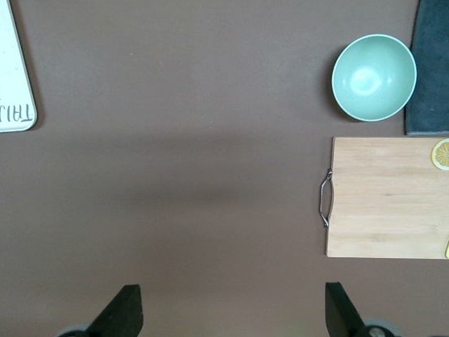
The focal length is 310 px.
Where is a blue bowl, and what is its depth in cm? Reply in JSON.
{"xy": [374, 74], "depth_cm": 52.8}
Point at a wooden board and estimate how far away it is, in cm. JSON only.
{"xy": [395, 203], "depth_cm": 58.4}
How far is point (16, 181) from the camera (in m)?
0.611
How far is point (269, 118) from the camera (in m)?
0.566
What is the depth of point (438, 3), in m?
0.506
